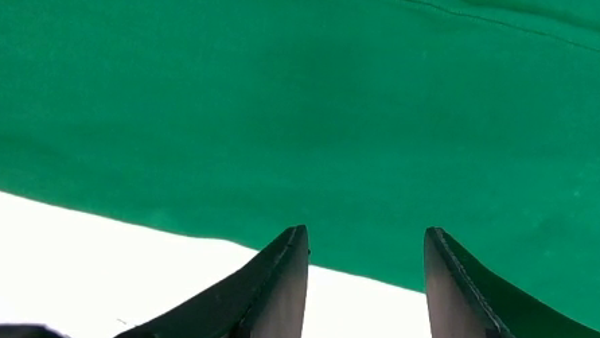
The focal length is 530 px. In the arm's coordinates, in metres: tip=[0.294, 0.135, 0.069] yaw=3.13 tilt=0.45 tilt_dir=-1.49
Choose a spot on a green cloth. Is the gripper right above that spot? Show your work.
Green cloth: pixel (518, 46)
Where the gripper would land: (373, 155)
Gap right in the image ~ 0.051 m
Gap up in the image ~ 0.043 m
Image right, in the arm's axes = (cos(yaw), sin(yaw)) = (cos(3.13), sin(3.13)) = (-1.000, 0.012)
Image up, in the arm's axes = (-sin(yaw), cos(yaw)) = (-0.012, -1.000)
Move = gap right * image right + gap up * image up = 0.051 * (-1.000, 0.012) + 0.043 * (-0.012, -1.000) = (-0.052, -0.042) m
Target = tip + move = (0.294, 0.135) + (-0.052, -0.042) = (0.242, 0.093) m
Distance to move = sqrt((-0.052)**2 + (-0.042)**2) = 0.067 m
Lined up (within 0.02 m)? 0.067 >= 0.02, so no
